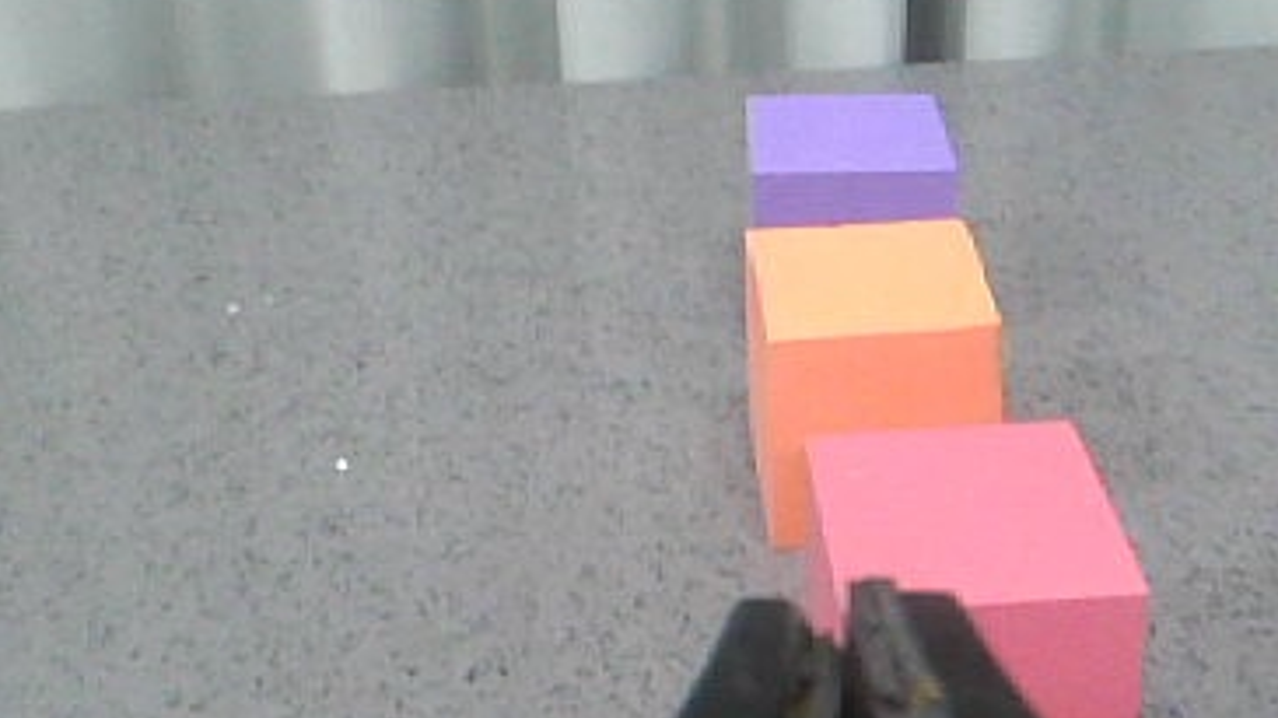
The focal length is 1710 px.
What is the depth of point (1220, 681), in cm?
39.5
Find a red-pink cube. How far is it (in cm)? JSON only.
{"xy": [992, 516], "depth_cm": 34.7}
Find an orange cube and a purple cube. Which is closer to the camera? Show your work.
Orange cube: pixel (877, 334), depth ≈ 41.1 cm
Purple cube: pixel (838, 159), depth ≈ 50.3 cm
Depths: 41.1 < 50.3
Closer to the camera: orange cube
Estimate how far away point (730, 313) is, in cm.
54.8
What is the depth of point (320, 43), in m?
0.712
